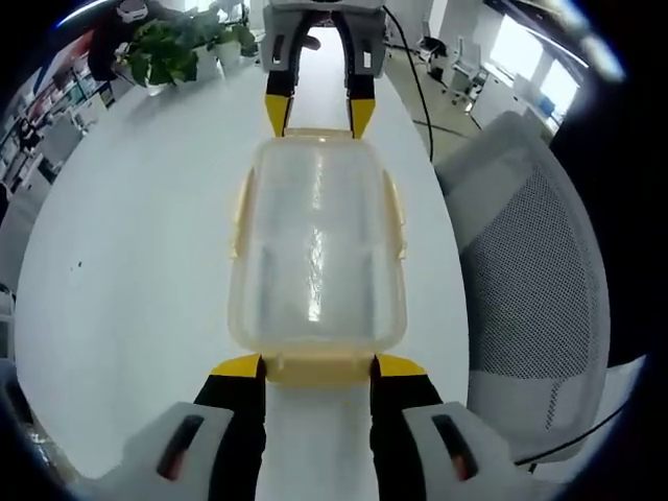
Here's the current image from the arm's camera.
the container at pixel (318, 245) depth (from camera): 212 mm
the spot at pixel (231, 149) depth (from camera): 299 mm
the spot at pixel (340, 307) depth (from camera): 190 mm
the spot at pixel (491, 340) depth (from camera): 206 mm
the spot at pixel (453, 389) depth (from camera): 182 mm
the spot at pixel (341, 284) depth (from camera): 198 mm
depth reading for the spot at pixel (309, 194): 234 mm
